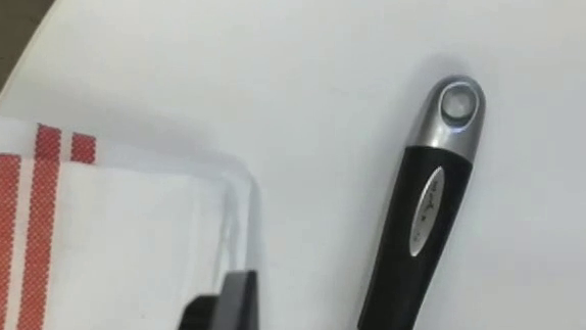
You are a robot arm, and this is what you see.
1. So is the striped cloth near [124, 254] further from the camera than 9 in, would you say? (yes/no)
Yes.
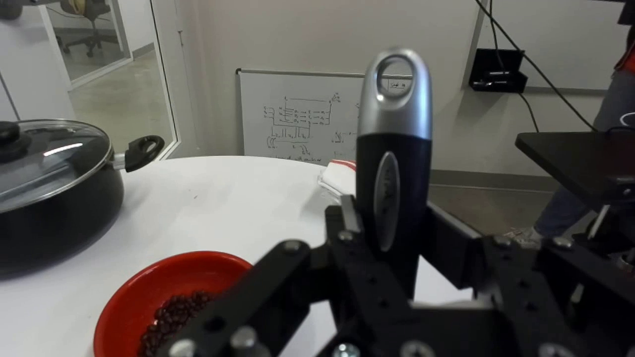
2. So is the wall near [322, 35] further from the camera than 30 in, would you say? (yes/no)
Yes.
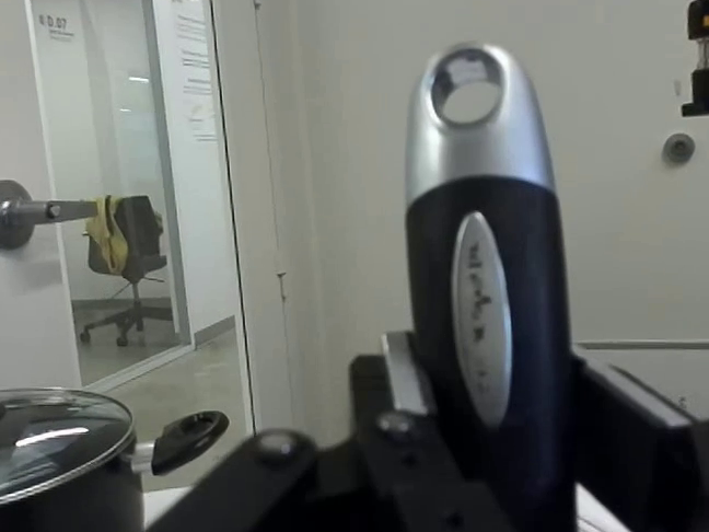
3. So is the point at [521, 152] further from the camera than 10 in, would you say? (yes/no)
No.
